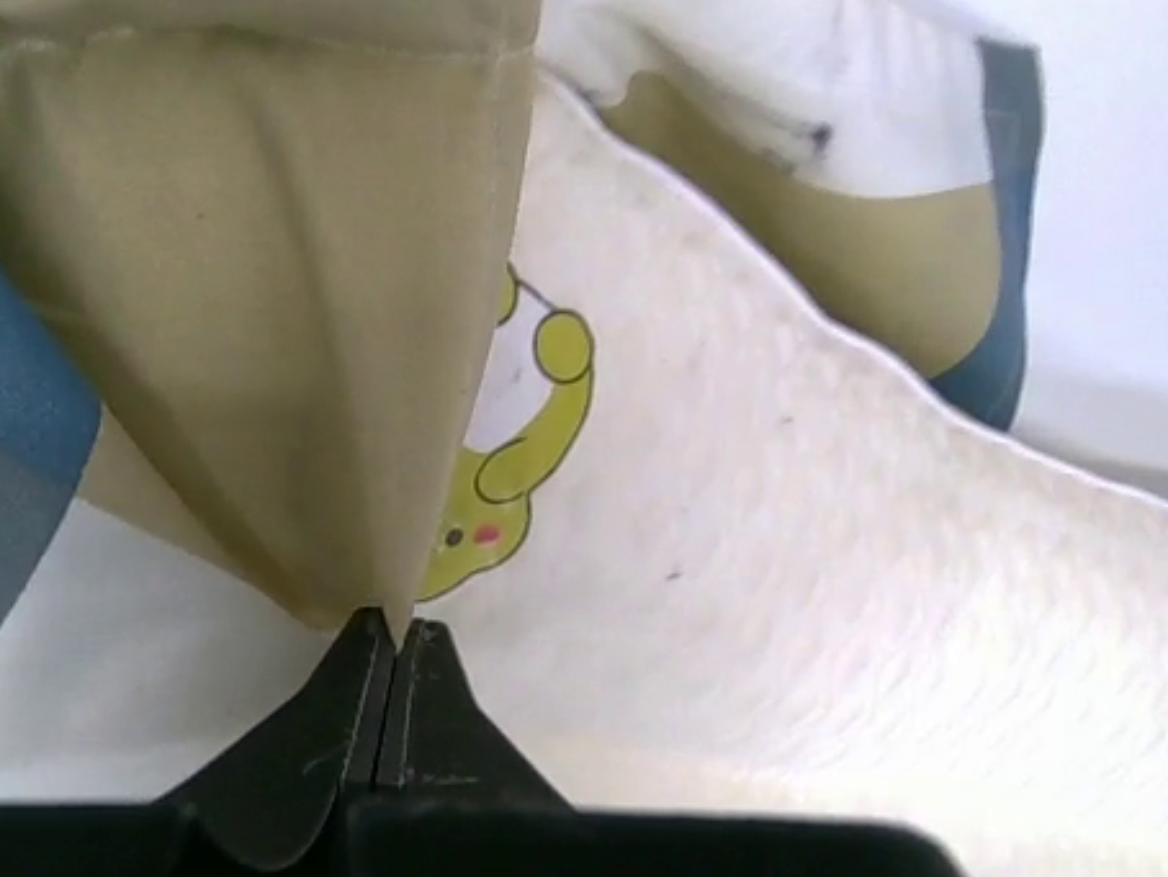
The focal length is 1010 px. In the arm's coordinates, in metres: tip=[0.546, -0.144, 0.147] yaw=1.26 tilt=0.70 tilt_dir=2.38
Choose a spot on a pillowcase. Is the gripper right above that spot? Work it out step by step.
Pillowcase: pixel (255, 284)
Where the gripper would land: (302, 532)
Error right in the picture ≈ -0.005 m
Error up in the picture ≈ 0.049 m
Picture right, in the arm's axes = (cos(yaw), sin(yaw)) = (cos(1.26), sin(1.26)) = (0.306, 0.952)
Picture up, in the arm's axes = (-sin(yaw), cos(yaw)) = (-0.952, 0.306)
Move = error right × picture right + error up × picture up = -0.005 × (0.306, 0.952) + 0.049 × (-0.952, 0.306) = (-0.048, 0.010) m
Goal = tip + move = (0.546, -0.144) + (-0.048, 0.010) = (0.498, -0.134) m
Distance to move = √((-0.048)² + 0.010²) = 0.049 m
Lined up (within 0.02 m)? 0.049 ≥ 0.02, so no
